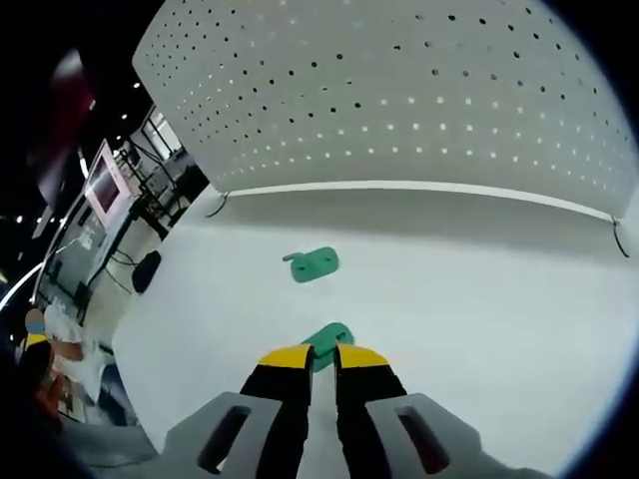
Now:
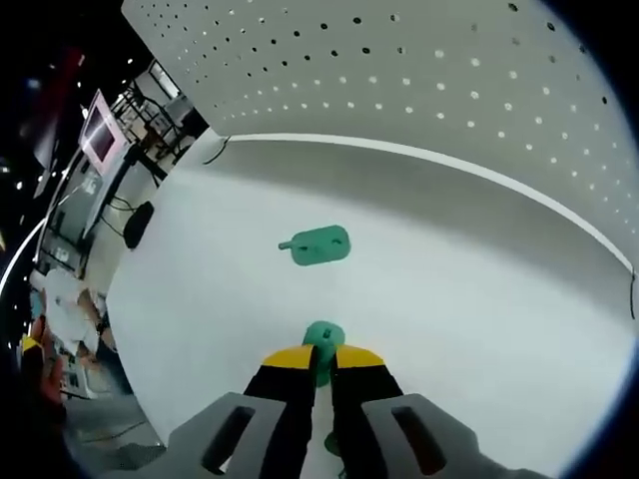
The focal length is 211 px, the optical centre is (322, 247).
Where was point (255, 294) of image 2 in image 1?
[262, 312]
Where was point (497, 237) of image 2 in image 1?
[461, 232]
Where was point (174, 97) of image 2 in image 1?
[166, 158]
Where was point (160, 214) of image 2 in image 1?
[168, 259]
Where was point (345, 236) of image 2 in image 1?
[334, 254]
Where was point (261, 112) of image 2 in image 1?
[257, 168]
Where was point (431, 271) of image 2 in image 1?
[407, 269]
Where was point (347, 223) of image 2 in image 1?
[335, 246]
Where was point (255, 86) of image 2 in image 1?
[252, 145]
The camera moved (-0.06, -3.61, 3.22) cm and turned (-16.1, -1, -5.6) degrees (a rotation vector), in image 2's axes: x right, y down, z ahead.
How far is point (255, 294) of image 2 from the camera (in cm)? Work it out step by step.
In image 1: (262, 312)
Lens distortion: small
With the camera's turn undone = (262, 312) rotated by (16.1, 1, 5.6) degrees = (265, 245)
Parallax in y = 245 - 294 = -49 px
Pixels from centre = 245 - 247 = -2 px
Depth = (focal length * move down - pixels from centre * move ahead) / parallax = (211 * (-3.61) - (-2) * 3.22) / (-49) = (-761.71 - (-6.44)) / (-49) = -755.27 / (-49) = 15.4 cm
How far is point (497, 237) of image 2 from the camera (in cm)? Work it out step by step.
In image 1: (461, 232)
Lens distortion: too large to triangulate
Estimated depth: about 11.6 cm
